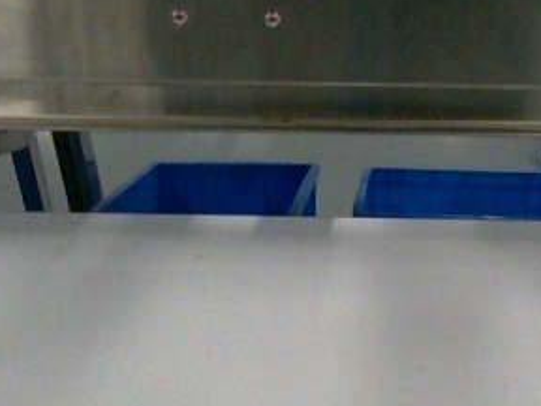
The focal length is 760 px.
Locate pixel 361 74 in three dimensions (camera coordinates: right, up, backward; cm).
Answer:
(5.9, 8.2, -49.0)

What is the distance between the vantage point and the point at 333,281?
0.500 m

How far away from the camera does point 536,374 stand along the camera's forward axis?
0.395m

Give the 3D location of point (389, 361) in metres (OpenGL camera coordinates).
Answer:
(0.067, -0.089, -0.419)

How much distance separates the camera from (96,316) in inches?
19.14

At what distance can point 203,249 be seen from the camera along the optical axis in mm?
553

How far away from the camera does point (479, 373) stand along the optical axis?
1.319ft

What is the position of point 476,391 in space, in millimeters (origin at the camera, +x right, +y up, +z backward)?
(109, -101, -387)

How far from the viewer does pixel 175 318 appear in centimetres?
47.6

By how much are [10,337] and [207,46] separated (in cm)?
21.0

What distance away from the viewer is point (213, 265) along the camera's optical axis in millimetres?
530

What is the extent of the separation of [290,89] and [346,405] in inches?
8.35

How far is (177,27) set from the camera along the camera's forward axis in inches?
19.43

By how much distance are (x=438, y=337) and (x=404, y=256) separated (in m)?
0.096

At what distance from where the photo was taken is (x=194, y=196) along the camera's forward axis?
1.631m

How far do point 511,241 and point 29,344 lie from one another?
1.060ft

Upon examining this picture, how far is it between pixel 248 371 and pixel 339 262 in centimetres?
12.8
